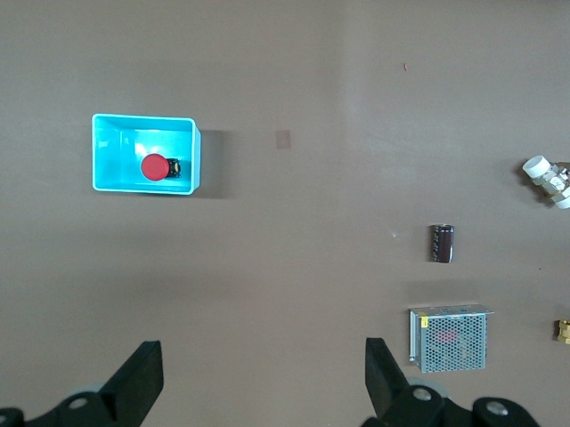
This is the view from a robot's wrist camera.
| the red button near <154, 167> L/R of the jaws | left |
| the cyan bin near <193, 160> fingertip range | 39.0 centimeters |
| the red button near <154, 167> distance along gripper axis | 32.8 centimeters |
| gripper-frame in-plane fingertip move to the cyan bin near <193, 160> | left: 12.7 centimeters, up: 11.5 centimeters |
